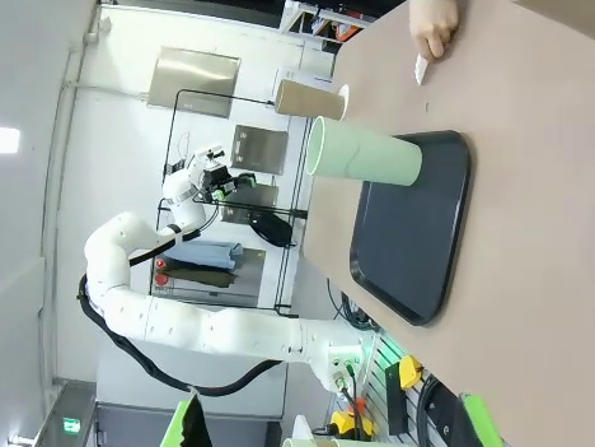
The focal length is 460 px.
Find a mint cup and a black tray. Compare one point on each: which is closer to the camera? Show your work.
Mint cup: pixel (342, 149), depth ≈ 60.9 cm
Black tray: pixel (408, 226), depth ≈ 68.6 cm
Comparison: 60.9 < 68.6
Closer: mint cup
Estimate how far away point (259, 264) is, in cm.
449.0
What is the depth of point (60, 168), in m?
3.69
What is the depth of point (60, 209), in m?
3.91
